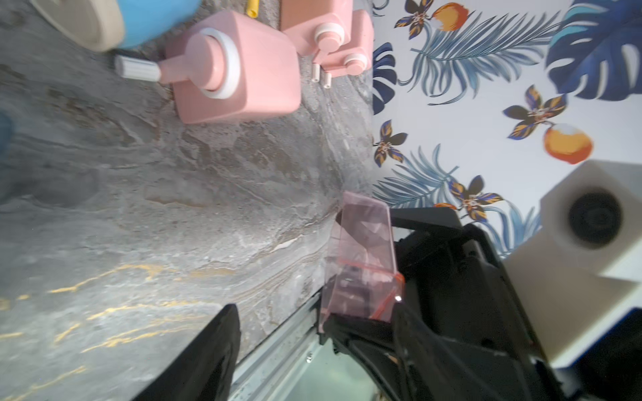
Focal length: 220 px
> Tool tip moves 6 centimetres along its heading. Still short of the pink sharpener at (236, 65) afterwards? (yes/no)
Yes
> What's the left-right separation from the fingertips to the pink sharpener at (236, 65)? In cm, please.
Left 4.5 centimetres
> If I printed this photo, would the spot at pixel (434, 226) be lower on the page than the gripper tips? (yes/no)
No
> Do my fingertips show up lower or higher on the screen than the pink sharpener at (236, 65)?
Lower
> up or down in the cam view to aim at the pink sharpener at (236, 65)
Up
